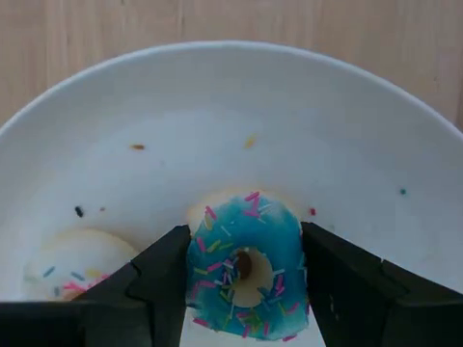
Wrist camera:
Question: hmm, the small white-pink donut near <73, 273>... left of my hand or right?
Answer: left

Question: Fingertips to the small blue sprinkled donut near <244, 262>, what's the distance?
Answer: 1.8 cm

